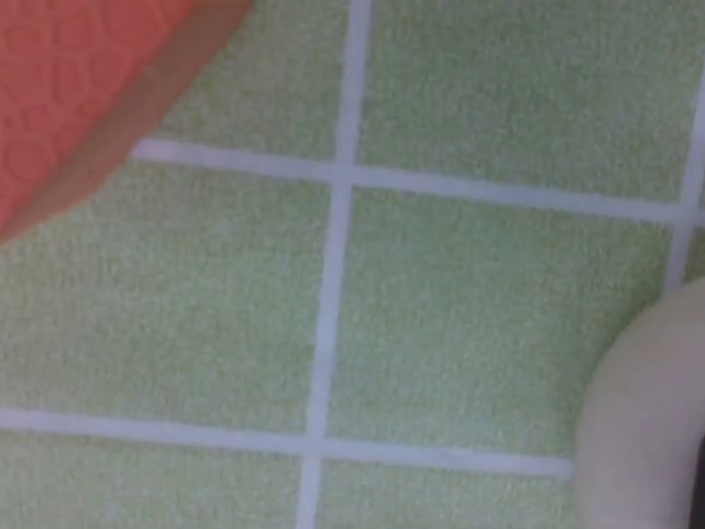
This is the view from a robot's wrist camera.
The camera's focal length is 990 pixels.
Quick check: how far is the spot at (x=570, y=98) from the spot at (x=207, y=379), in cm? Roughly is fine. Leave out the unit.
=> 7
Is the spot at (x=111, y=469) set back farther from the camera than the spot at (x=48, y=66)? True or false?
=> True
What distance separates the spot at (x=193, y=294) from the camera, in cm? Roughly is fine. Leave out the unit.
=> 14
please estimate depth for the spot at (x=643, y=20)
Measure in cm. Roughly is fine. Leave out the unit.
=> 13
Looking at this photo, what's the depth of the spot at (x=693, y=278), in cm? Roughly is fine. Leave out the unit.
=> 14
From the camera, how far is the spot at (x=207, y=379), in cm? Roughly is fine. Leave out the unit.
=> 15
